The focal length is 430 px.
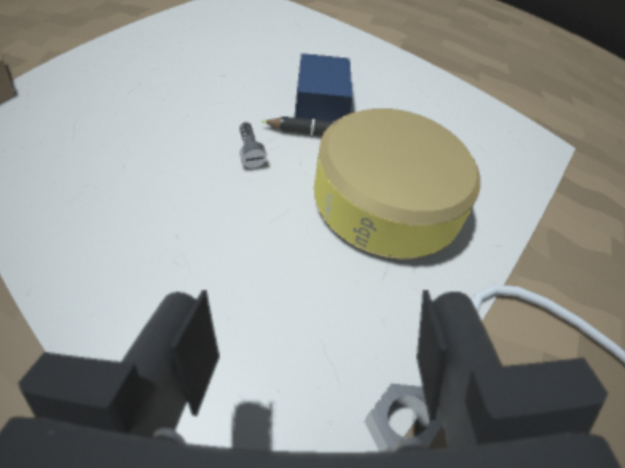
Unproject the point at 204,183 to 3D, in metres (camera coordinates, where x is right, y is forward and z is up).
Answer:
(-0.059, 0.228, 0.028)

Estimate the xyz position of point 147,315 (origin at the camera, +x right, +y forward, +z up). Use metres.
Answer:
(-0.074, 0.177, -0.036)

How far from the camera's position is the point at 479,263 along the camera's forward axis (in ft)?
0.69

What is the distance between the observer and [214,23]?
0.35 metres

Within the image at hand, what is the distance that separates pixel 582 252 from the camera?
0.23 meters

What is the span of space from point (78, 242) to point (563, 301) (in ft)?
0.85

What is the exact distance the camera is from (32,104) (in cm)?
26.6

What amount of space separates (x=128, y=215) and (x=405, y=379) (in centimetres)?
15.9

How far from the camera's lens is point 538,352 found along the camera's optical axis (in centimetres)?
18.2

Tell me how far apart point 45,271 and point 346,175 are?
0.513 feet

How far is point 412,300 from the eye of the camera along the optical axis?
19.4cm

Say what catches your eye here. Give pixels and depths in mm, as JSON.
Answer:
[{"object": "bolt", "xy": [251, 148], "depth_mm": 227}, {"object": "block", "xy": [324, 88], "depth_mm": 259}, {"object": "can", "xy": [394, 182], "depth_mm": 192}, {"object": "nut", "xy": [407, 400], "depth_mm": 156}]

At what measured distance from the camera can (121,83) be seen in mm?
285

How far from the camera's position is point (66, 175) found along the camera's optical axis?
22.4 cm
